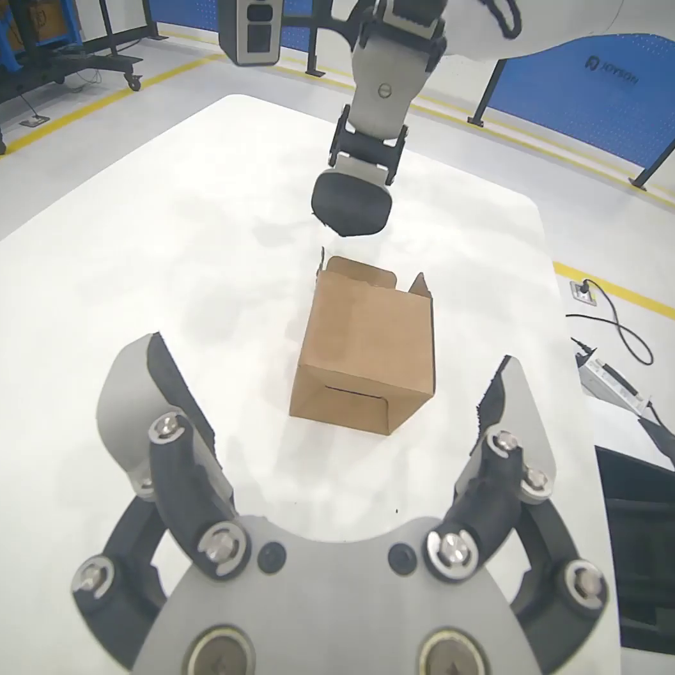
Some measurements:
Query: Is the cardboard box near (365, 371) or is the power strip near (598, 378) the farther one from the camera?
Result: The power strip
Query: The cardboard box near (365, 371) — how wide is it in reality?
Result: About 8.1 cm
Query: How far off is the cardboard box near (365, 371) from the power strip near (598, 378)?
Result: About 124.6 cm
